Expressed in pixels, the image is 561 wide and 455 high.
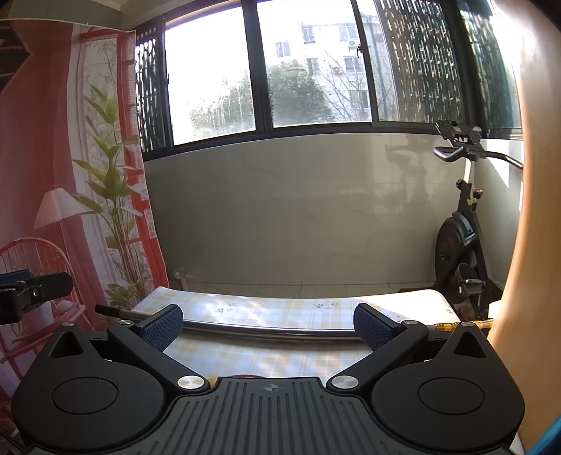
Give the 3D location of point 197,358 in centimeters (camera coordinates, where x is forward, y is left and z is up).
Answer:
(53.4, 16.0, -25.4)

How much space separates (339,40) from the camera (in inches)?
51.03

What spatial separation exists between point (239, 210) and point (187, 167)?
481 millimetres

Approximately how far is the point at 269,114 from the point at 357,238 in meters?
1.00

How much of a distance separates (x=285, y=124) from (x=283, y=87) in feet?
0.87

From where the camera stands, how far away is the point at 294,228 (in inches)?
65.67

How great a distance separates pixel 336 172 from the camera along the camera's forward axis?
149.0 centimetres

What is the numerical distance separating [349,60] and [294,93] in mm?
449

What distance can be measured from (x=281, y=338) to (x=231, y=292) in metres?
1.33

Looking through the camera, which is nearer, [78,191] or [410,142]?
[78,191]

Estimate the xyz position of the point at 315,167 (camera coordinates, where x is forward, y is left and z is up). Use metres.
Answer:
(1.510, -0.279, 0.467)

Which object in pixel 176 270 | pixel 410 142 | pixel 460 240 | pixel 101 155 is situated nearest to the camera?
pixel 101 155

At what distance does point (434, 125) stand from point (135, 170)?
1.75m

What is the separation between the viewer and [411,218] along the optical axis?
146.7cm

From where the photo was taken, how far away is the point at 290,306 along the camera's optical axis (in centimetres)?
70.7

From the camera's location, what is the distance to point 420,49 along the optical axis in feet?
4.00

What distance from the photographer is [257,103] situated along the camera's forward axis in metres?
1.59

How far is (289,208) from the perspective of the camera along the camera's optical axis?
5.362 feet

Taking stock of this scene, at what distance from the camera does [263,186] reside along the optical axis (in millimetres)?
1624

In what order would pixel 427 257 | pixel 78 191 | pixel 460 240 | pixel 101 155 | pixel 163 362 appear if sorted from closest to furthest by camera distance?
pixel 163 362 → pixel 78 191 → pixel 101 155 → pixel 460 240 → pixel 427 257

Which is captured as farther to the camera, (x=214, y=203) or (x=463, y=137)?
(x=214, y=203)

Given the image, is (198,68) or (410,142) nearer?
(410,142)

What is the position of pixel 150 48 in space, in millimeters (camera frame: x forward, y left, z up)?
(1607, 1009, 1686)
